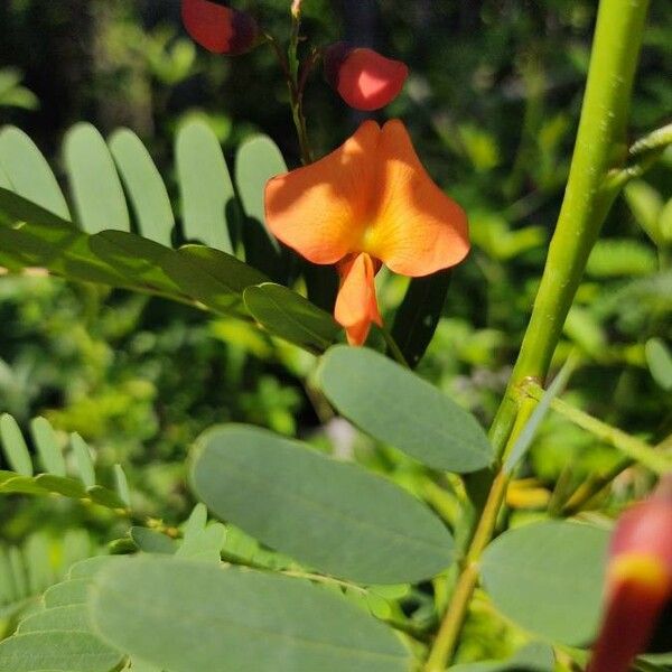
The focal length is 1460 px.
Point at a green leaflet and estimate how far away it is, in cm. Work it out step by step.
Location: (319, 509)
Opposite edges: (196, 455), (449, 562)
Span in the image = sqrt((449 - 196)^2 + (562 - 455)^2) = 275 px
Actual span: about 2.3 cm
Distance from the camera = focal length * actual span / span in the image = 1460 * 2.3 / 275 = 12.2 cm
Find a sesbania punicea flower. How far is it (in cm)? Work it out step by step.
Location: (366, 218)
Opposite edges: (279, 176), (456, 263)
Span in the image = sqrt((456 - 279)^2 + (263 - 176)^2) = 197 px
Actual span: about 2.1 cm
Distance from the camera = focal length * actual span / span in the image = 1460 * 2.1 / 197 = 15.6 cm
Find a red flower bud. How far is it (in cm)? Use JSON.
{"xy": [363, 76], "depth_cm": 16.2}
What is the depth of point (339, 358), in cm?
12.6
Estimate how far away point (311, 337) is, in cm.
15.8
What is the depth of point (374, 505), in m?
0.126
